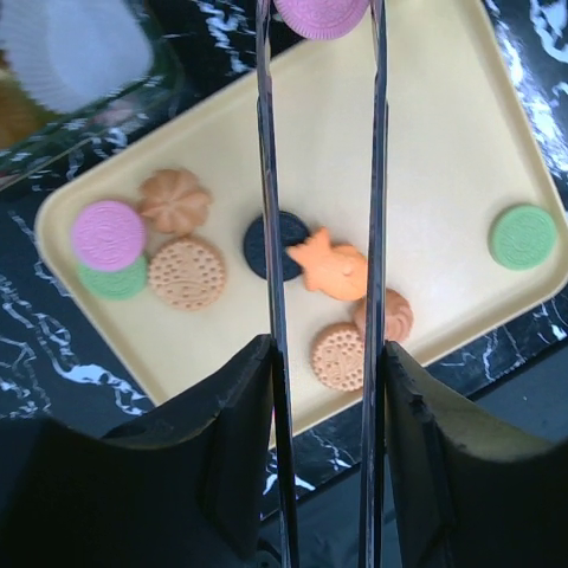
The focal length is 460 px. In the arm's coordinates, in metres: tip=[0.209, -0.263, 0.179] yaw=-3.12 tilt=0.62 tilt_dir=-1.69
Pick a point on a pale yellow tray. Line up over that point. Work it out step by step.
Pale yellow tray: at (466, 162)
Spot straight below the gripper: (309, 262)
Error right in the image ≈ 0.104 m
Error up in the image ≈ 0.062 m
Image right, in the arm's axes = (cos(yaw), sin(yaw)) = (cos(-3.12), sin(-3.12)) = (-1.000, -0.022)
Image up, in the arm's axes = (-sin(yaw), cos(yaw)) = (0.022, -1.000)
Move = error right × image right + error up × image up = 0.104 × (-1.000, -0.022) + 0.062 × (0.022, -1.000) = (-0.103, -0.064) m
Target = tip + move = (0.209, -0.263) + (-0.103, -0.064) = (0.106, -0.327) m
Length of the move = √((-0.103)² + (-0.064)²) = 0.121 m
Lined up before moving (within 0.02 m)? 0.121 ≥ 0.02, so no
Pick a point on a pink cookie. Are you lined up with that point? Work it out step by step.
Pink cookie: at (109, 230)
Spot straight below the gripper: (309, 262)
Error right in the image ≈ -0.122 m
Error up in the image ≈ 0.019 m
Image right, in the arm's axes = (cos(yaw), sin(yaw)) = (cos(-3.12), sin(-3.12)) = (-1.000, -0.022)
Image up, in the arm's axes = (-sin(yaw), cos(yaw)) = (0.022, -1.000)
Move = error right × image right + error up × image up = -0.122 × (-1.000, -0.022) + 0.019 × (0.022, -1.000) = (0.122, -0.016) m
Target = tip + move = (0.209, -0.263) + (0.122, -0.016) = (0.331, -0.279) m
Length of the move = √(0.122² + (-0.016)²) = 0.123 m
Lined up (within 0.02 m)? 0.123 ≥ 0.02, so no
